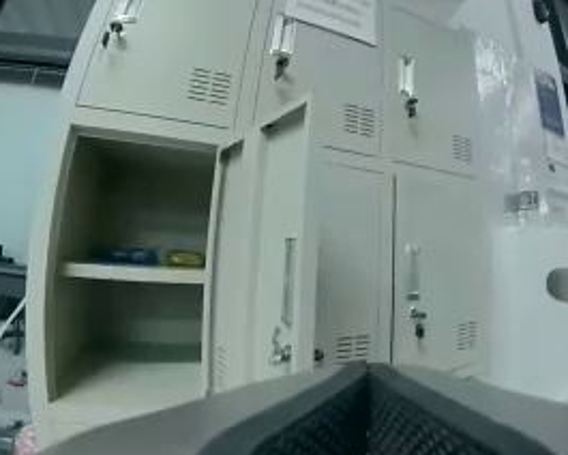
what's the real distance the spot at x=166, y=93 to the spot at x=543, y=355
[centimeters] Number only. 104
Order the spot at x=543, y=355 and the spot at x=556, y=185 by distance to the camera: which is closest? spot at x=543, y=355
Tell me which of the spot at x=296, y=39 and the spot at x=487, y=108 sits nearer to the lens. spot at x=296, y=39
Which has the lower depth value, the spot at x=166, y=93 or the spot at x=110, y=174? spot at x=166, y=93
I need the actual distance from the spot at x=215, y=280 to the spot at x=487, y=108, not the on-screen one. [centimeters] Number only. 90
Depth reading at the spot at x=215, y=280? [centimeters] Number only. 53
